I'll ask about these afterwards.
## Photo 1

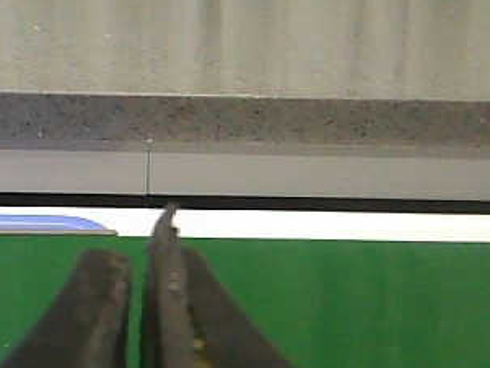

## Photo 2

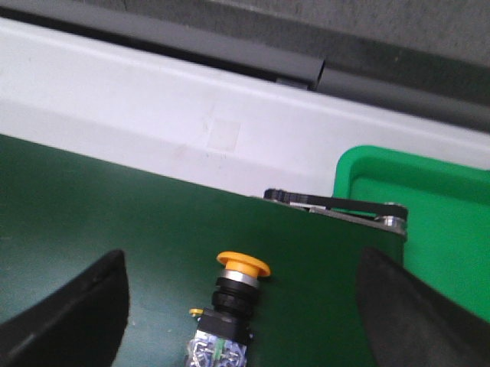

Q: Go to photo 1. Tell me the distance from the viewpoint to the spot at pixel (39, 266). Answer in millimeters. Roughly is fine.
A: 405mm
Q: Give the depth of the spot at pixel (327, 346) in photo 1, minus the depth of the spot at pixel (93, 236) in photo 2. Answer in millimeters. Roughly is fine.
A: 88mm
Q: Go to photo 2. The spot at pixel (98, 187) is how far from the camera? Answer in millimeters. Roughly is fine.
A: 295mm
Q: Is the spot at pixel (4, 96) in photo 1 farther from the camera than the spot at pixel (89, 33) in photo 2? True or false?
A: true
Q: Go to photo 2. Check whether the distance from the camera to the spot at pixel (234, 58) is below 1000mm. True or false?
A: true
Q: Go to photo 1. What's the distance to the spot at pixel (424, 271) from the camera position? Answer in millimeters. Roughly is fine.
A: 430mm
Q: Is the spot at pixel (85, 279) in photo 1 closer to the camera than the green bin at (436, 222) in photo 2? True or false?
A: true
